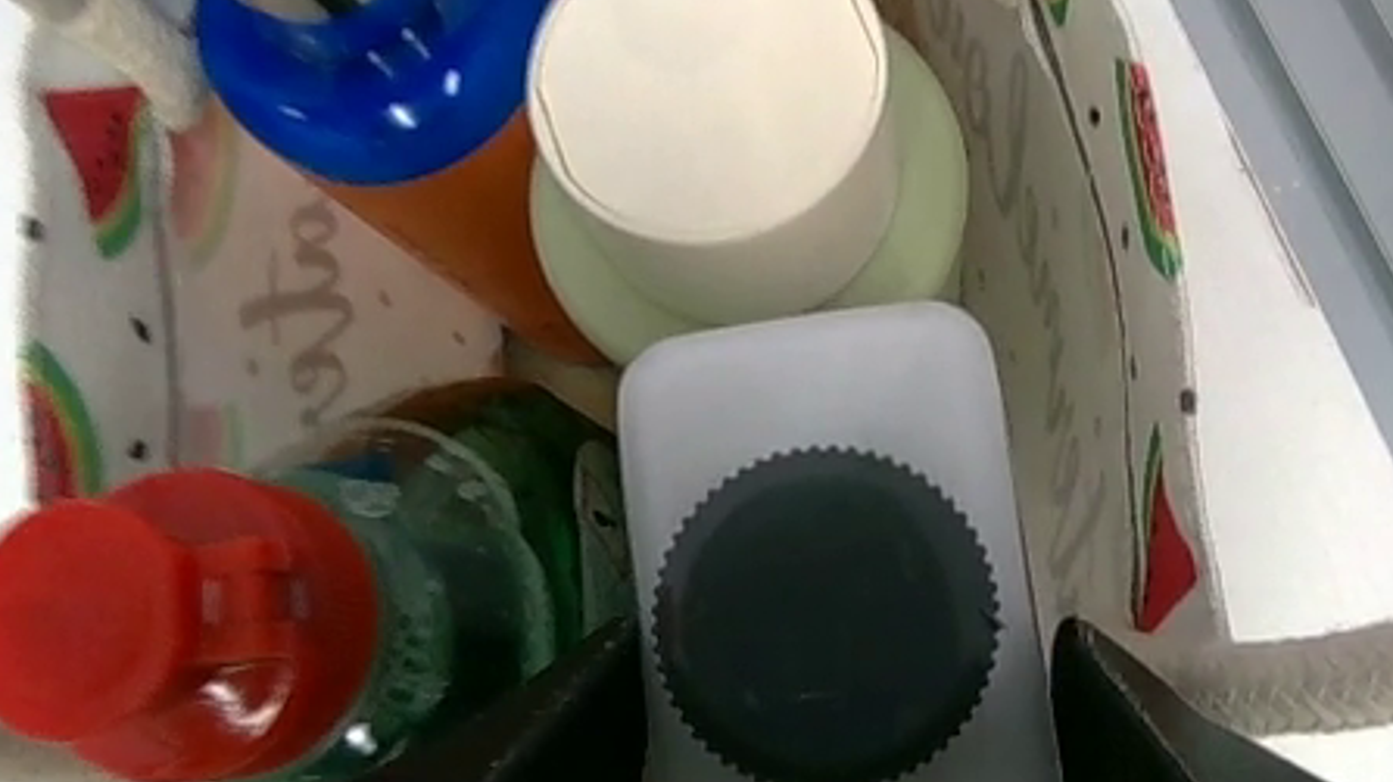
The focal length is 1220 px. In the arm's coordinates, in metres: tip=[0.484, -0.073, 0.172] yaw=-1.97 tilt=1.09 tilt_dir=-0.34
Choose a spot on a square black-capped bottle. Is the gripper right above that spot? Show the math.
Square black-capped bottle: at (830, 618)
Going straight down, the gripper lands at: (855, 634)
Offset right in the picture ≈ 0.000 m
Offset up in the picture ≈ -0.001 m
Picture right, in the arm's axes = (cos(yaw), sin(yaw)) = (cos(-1.97), sin(-1.97)) = (-0.389, -0.921)
Picture up, in the arm's axes = (-sin(yaw), cos(yaw)) = (0.921, -0.389)
Move = offset right * picture right + offset up * picture up = 0.000 * (-0.389, -0.921) + (-0.001) * (0.921, -0.389) = (-0.001, 0.000) m
New position = tip + move = (0.484, -0.073) + (-0.001, 0.000) = (0.483, -0.073) m
Distance to move = sqrt((-0.001)^2 + 0.000^2) = 0.001 m
Lined up (within 0.02 m)? 0.001 < 0.02, so yes
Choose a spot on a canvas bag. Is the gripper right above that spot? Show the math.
Canvas bag: at (1051, 144)
Going straight down, the gripper lands at: (855, 634)
Offset right in the picture ≈ 0.027 m
Offset up in the picture ≈ 0.075 m
Picture right, in the arm's axes = (cos(yaw), sin(yaw)) = (cos(-1.97), sin(-1.97)) = (-0.389, -0.921)
Picture up, in the arm's axes = (-sin(yaw), cos(yaw)) = (0.921, -0.389)
Move = offset right * picture right + offset up * picture up = 0.027 * (-0.389, -0.921) + 0.075 * (0.921, -0.389) = (0.059, -0.054) m
New position = tip + move = (0.484, -0.073) + (0.059, -0.054) = (0.543, -0.127) m
Distance to move = sqrt(0.059^2 + (-0.054)^2) = 0.080 m
Lined up (within 0.02 m)? 0.080 >= 0.02, so no
